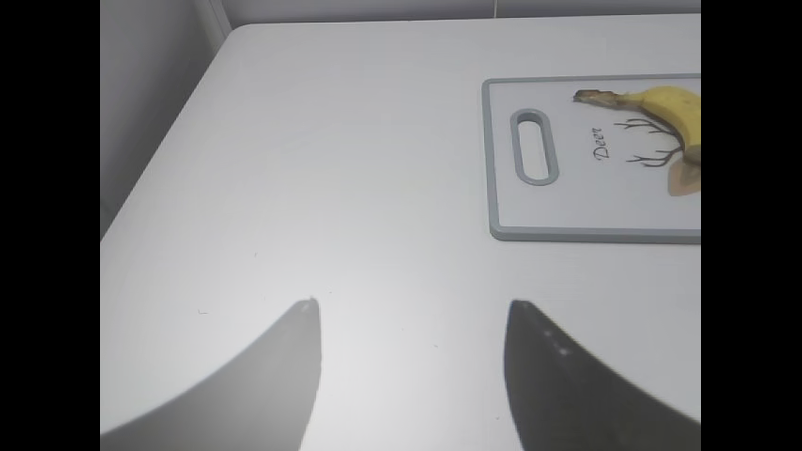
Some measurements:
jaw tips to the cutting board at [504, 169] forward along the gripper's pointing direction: 0.349 m
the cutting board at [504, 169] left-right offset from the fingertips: Right by 0.098 m
